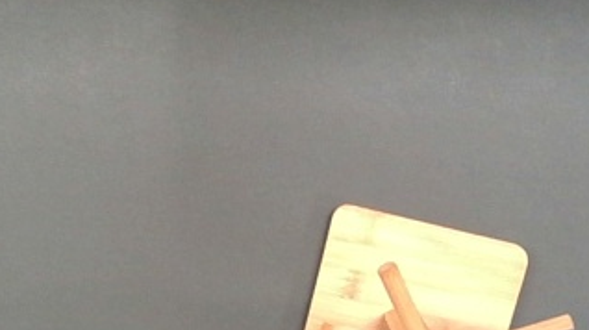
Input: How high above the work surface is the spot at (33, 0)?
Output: 0.0 centimetres
